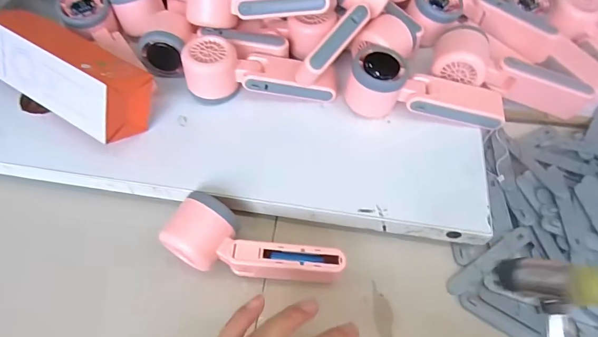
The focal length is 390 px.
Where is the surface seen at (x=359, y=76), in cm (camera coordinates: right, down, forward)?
(6.2, -9.4, 40.2)

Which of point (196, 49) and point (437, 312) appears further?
point (196, 49)

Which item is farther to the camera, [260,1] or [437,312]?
[260,1]

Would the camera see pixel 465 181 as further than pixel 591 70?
No

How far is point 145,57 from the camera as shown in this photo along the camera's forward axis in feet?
1.458

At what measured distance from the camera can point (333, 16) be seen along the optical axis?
445 millimetres

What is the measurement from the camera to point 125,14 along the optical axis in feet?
1.560

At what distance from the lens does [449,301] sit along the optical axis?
14.09 inches

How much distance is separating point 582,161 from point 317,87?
289 millimetres

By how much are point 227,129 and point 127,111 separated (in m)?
0.104

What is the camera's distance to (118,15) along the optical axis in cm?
47.7

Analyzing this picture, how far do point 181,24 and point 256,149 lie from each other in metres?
0.169

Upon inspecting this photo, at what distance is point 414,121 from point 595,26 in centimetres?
26.8

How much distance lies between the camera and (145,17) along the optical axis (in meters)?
0.472

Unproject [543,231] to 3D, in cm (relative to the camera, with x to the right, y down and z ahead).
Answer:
(23.1, 5.9, 37.2)

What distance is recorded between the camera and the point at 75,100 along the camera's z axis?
375mm

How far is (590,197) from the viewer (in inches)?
14.92

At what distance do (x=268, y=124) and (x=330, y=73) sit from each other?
0.090 meters

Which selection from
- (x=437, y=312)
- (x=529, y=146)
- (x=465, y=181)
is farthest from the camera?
(x=529, y=146)

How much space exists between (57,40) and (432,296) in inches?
17.48

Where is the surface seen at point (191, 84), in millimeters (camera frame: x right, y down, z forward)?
(-118, -92, 431)

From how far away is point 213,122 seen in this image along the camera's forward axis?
0.440m

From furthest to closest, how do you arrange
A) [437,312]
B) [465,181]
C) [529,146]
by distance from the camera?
1. [529,146]
2. [465,181]
3. [437,312]
